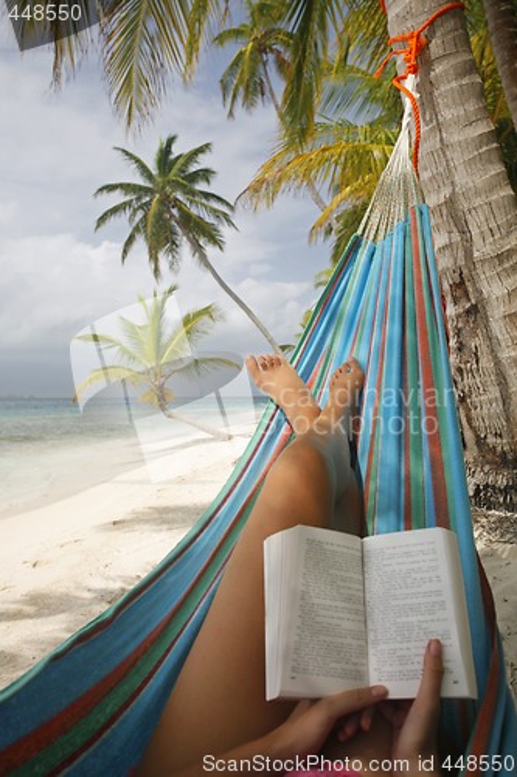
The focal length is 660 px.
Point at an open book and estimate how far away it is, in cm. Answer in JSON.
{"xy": [364, 611], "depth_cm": 68.8}
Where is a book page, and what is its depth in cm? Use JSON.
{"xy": [413, 609], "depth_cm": 66.5}
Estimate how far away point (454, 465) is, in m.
0.884
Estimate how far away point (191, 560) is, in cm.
93.6
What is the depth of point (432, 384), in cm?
101.8
